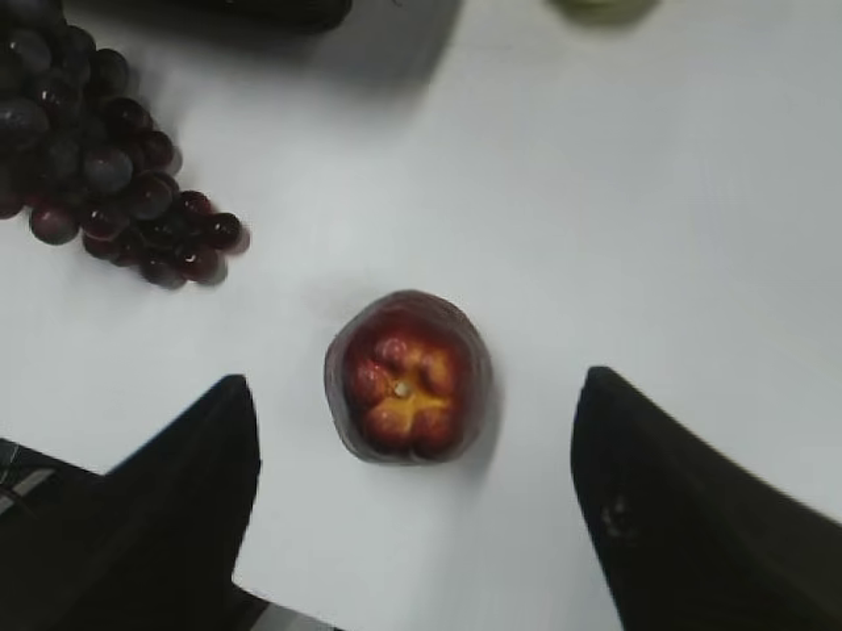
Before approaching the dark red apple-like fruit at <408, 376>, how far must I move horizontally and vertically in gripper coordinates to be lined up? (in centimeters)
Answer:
0.2 centimeters left; 4.5 centimeters down
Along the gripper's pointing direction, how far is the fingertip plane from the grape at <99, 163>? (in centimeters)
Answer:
14.7 centimeters
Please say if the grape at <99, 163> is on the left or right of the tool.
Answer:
left
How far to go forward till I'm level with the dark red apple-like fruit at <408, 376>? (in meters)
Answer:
0.090 meters
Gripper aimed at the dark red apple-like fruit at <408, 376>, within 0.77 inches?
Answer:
no
